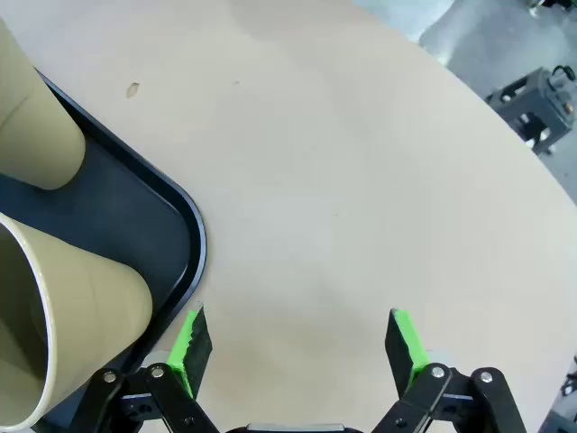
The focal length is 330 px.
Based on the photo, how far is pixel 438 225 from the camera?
27.2 centimetres

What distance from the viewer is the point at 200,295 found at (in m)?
0.239

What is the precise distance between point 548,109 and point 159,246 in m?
1.461

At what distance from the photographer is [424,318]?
257 mm

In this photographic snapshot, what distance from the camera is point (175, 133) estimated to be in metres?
0.256

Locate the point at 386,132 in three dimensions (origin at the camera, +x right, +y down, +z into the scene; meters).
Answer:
(0.087, -0.085, 0.280)

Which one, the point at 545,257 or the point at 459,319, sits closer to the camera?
the point at 459,319

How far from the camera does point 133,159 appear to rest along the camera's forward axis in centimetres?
23.7

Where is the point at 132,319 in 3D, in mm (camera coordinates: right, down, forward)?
(-96, 57, 177)

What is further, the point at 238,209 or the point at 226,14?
the point at 226,14

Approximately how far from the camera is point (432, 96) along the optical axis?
295 mm

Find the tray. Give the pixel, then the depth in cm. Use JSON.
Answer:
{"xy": [185, 230], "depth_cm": 24.2}

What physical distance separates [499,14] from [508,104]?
1.130 metres

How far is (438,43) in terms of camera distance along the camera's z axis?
1410 millimetres

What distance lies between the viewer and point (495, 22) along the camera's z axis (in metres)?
1.539

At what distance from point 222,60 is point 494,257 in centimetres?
32.0

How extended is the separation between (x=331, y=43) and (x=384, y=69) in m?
0.059
